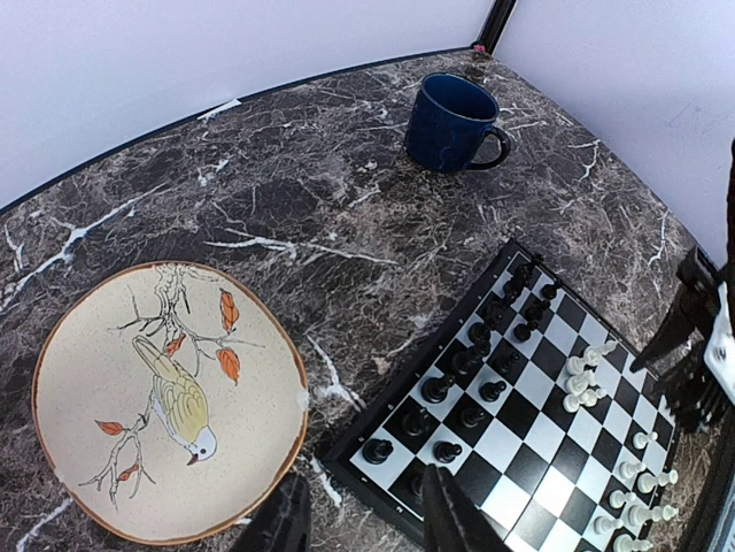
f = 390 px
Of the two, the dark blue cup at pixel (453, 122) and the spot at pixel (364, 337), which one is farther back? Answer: the dark blue cup at pixel (453, 122)
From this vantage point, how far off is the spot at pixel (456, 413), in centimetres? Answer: 27 centimetres
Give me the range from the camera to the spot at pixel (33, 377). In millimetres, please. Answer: 210 millimetres
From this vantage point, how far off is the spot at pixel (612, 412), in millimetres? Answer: 294 millimetres
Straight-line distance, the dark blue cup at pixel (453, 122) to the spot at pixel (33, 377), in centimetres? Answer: 43 centimetres
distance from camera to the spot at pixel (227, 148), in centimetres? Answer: 39 centimetres
